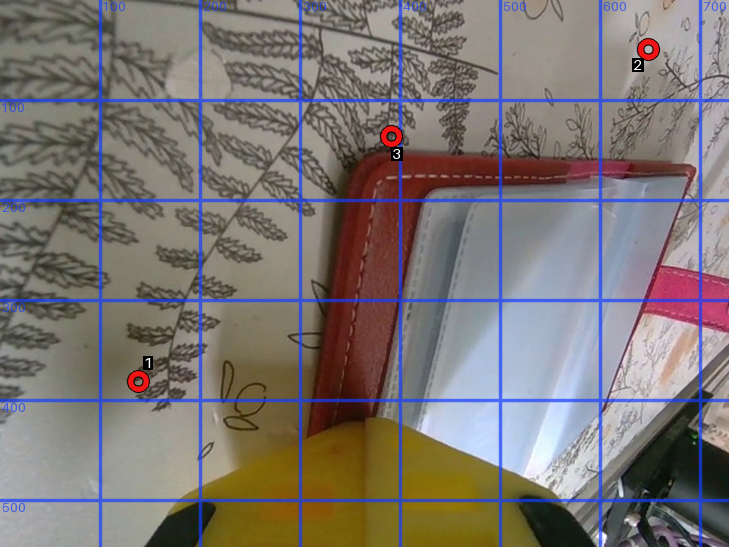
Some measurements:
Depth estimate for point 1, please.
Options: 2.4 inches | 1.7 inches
2.4 inches
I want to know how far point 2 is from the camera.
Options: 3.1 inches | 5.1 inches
5.1 inches
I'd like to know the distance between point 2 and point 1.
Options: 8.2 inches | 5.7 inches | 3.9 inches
5.7 inches
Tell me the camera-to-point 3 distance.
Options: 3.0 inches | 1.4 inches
3.0 inches
